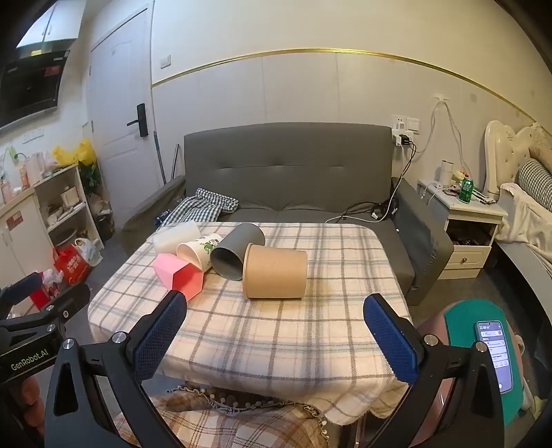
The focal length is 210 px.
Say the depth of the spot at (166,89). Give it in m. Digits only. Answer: 1.026
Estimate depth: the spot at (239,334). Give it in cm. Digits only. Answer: 26.7
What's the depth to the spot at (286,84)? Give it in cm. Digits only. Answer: 93.0
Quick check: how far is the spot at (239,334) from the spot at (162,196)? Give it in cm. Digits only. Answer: 101.6
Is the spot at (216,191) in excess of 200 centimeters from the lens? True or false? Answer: False.
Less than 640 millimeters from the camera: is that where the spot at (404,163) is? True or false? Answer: False.
